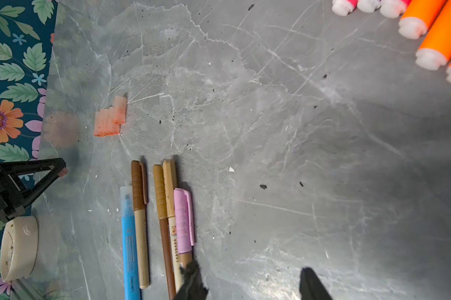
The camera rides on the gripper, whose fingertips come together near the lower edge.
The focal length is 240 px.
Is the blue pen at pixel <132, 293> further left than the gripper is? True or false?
True.
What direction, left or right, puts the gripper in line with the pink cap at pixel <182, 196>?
Left.
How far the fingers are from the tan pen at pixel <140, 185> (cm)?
Around 23.2 cm.
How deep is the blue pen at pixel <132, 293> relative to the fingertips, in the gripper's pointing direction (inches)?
Around 4.2 in.
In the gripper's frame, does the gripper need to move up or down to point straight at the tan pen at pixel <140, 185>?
Down.
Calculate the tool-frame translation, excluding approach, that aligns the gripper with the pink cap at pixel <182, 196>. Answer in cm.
6.3 cm left, 6.1 cm down.
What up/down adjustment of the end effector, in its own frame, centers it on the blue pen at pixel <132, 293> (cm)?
17.1 cm down.
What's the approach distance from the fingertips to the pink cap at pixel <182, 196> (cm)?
Around 12.9 cm.
